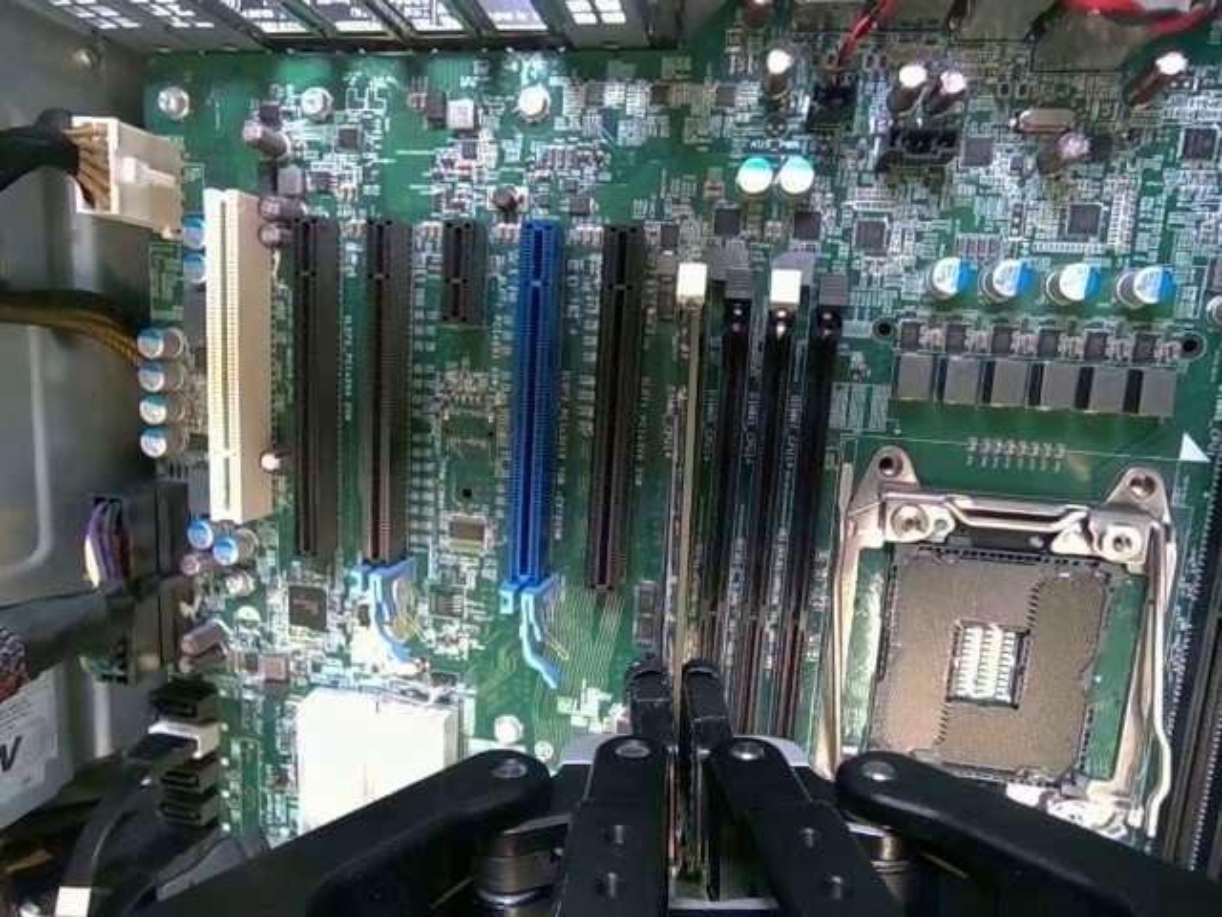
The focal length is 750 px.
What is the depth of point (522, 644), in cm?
20.6
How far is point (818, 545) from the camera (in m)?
0.187
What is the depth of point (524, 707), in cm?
20.8
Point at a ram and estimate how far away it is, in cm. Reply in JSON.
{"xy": [682, 478], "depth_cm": 18.9}
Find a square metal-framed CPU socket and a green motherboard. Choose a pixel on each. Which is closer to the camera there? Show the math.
Square metal-framed CPU socket: at (995, 650), depth ~ 18.2 cm
Green motherboard: at (459, 497), depth ~ 20.3 cm
Comparison: 18.2 < 20.3
Answer: square metal-framed CPU socket
